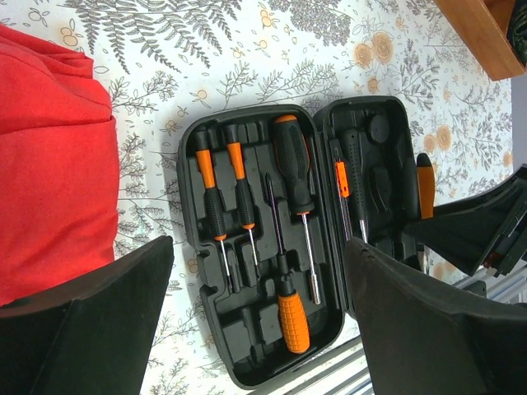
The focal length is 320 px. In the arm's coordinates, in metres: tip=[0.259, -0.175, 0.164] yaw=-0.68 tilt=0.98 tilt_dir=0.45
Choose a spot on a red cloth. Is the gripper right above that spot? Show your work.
Red cloth: at (49, 164)
Spot straight below the gripper: (166, 219)
Error right in the picture ≈ -0.083 m
Error up in the picture ≈ 0.041 m
Picture right, in the arm's axes = (cos(yaw), sin(yaw)) = (cos(-0.68), sin(-0.68)) = (0.778, -0.629)
Picture up, in the arm's axes = (-sin(yaw), cos(yaw)) = (0.629, 0.778)
Move = error right * picture right + error up * picture up = -0.083 * (0.778, -0.629) + 0.041 * (0.629, 0.778) = (-0.039, 0.084) m
New position = tip + move = (0.259, -0.175) + (-0.039, 0.084) = (0.220, -0.091) m
Length of the move = sqrt((-0.039)^2 + 0.084^2) = 0.093 m
Lined up (within 0.02 m)? 0.093 >= 0.02, so no
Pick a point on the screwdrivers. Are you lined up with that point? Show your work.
Screwdrivers: at (294, 156)
Spot straight below the gripper: (166, 219)
Error right in the picture ≈ 0.111 m
Error up in the picture ≈ 0.057 m
Picture right, in the arm's axes = (cos(yaw), sin(yaw)) = (cos(-0.68), sin(-0.68)) = (0.778, -0.629)
Picture up, in the arm's axes = (-sin(yaw), cos(yaw)) = (0.629, 0.778)
Move = error right * picture right + error up * picture up = 0.111 * (0.778, -0.629) + 0.057 * (0.629, 0.778) = (0.122, -0.025) m
New position = tip + move = (0.259, -0.175) + (0.122, -0.025) = (0.381, -0.200) m
Length of the move = sqrt(0.122^2 + (-0.025)^2) = 0.125 m
Lined up (within 0.02 m)? 0.125 >= 0.02, so no
